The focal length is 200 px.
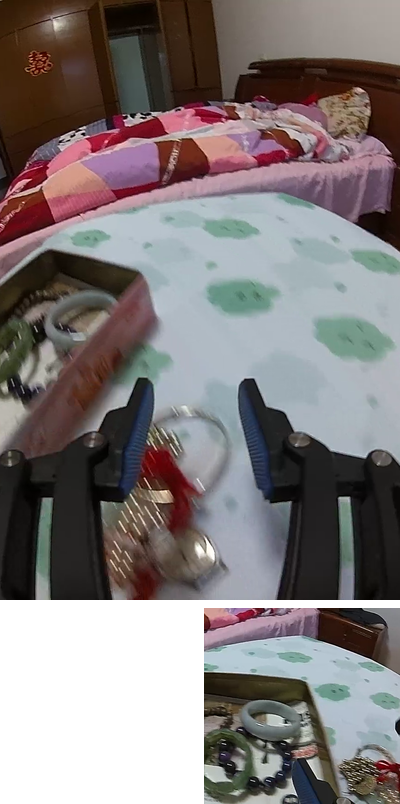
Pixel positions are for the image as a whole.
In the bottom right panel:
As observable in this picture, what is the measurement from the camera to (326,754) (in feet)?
0.603

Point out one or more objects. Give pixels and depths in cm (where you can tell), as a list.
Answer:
- dark bead bracelet [271, 779]
- green bangle [224, 762]
- pale jade bangle [271, 719]
- brown bead bracelet [209, 723]
- open metal tin [255, 678]: 25.2 cm

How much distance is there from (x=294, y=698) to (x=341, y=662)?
0.629 feet

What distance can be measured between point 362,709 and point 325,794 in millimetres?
246

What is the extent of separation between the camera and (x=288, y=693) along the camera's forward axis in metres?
0.274

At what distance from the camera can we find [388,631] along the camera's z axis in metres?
1.694

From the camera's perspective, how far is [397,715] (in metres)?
0.326

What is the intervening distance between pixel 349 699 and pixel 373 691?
0.221 ft

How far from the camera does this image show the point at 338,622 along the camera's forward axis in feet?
5.057

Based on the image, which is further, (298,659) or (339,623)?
(339,623)

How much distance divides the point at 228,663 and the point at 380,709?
278 millimetres

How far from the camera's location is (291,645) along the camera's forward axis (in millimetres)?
445

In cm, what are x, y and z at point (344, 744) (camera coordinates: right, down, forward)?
(5.6, 4.7, 25.2)

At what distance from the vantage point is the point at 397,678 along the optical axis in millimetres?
429

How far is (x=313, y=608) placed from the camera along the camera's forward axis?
1579 mm

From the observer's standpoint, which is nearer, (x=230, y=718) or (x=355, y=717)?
(x=230, y=718)

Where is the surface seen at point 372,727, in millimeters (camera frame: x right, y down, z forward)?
(108, 30, 289)

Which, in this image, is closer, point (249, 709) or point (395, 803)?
point (395, 803)
